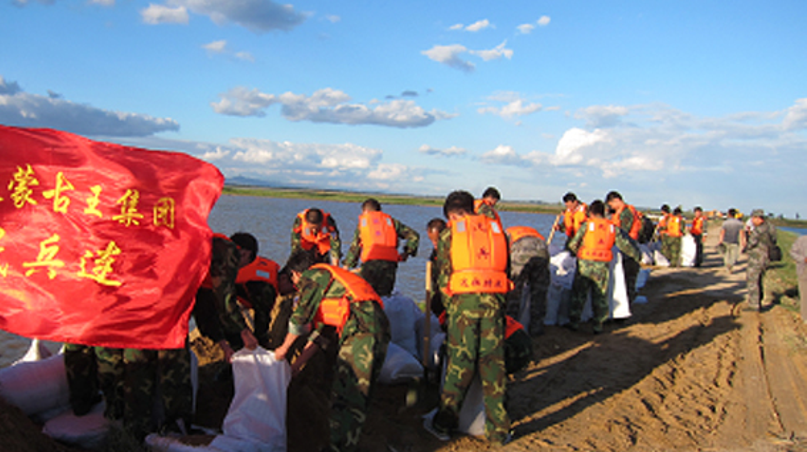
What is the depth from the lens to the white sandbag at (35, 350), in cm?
521.5
